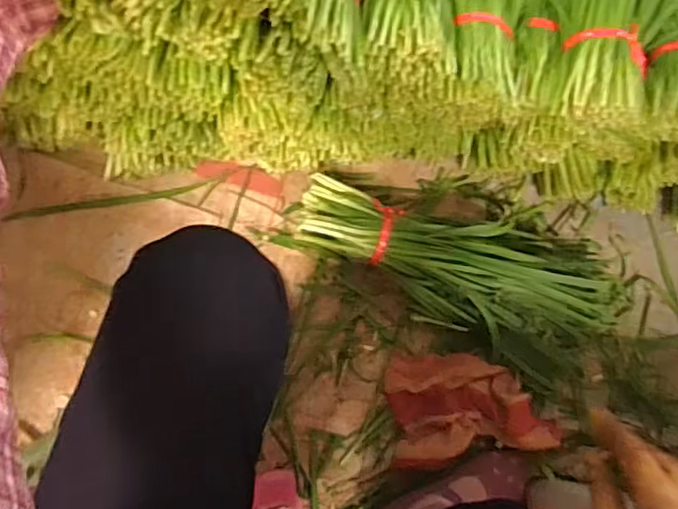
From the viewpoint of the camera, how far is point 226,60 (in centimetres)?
65.5

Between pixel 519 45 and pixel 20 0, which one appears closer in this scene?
pixel 20 0

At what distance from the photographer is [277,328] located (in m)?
0.452

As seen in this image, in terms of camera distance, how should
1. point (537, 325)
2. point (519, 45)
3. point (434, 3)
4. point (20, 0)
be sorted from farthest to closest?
point (537, 325) → point (519, 45) → point (434, 3) → point (20, 0)

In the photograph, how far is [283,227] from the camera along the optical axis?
839mm

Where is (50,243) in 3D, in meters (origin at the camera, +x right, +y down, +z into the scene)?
(-0.383, -0.015, 0.803)

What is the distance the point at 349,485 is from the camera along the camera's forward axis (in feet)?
2.699

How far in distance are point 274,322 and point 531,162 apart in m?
0.537

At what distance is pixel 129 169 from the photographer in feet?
2.559

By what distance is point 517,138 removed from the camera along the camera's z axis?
0.785 metres

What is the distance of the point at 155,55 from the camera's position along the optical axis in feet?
2.042

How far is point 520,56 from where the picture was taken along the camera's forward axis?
72.7 cm

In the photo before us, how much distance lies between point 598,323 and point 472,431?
0.233 metres

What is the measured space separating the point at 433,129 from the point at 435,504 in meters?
0.475

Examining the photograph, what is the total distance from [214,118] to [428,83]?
25.5 cm

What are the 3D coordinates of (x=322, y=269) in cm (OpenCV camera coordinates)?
(-2.3, 2.1, 84.6)

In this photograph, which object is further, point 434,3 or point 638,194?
point 638,194

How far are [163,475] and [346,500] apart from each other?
1.520ft

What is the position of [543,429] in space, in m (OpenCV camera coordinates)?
(0.282, 0.241, 0.808)

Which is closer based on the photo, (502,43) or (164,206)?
(502,43)

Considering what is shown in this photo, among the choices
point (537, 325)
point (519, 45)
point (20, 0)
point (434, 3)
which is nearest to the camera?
point (20, 0)

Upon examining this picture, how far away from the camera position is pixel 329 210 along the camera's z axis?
780 millimetres

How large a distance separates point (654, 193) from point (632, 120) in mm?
221
